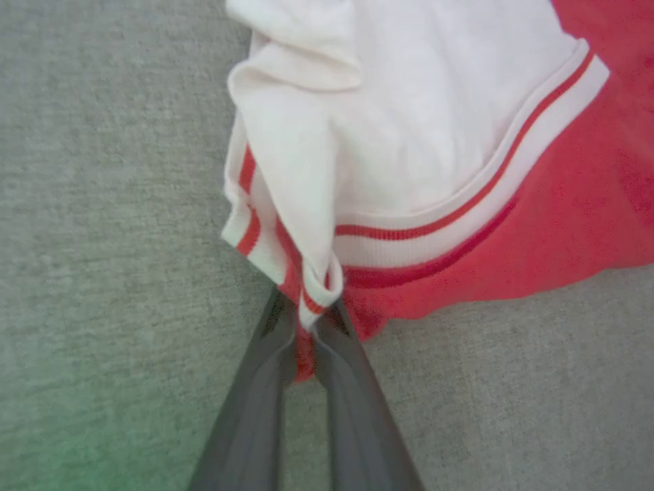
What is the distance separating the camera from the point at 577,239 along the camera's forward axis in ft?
0.395

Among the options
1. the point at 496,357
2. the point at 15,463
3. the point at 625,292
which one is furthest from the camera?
the point at 625,292

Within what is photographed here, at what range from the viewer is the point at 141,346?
80 mm

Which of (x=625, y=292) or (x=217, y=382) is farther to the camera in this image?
(x=625, y=292)

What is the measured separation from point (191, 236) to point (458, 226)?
0.251 ft

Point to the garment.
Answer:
(427, 170)

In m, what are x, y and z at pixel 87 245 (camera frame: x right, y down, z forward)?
(-0.058, 0.000, 0.078)

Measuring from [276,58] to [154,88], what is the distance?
0.115 ft

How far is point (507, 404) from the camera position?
116 millimetres

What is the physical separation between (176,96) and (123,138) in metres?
0.019

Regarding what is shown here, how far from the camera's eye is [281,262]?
0.269 feet

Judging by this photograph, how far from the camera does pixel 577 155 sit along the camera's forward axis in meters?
0.126

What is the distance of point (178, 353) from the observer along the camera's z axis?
0.083 meters

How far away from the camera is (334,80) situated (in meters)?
0.092

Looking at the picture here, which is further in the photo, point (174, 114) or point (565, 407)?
point (565, 407)

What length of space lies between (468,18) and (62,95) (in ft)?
0.438

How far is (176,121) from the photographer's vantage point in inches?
3.52

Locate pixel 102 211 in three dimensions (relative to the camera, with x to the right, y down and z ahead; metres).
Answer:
(-0.055, -0.008, 0.080)
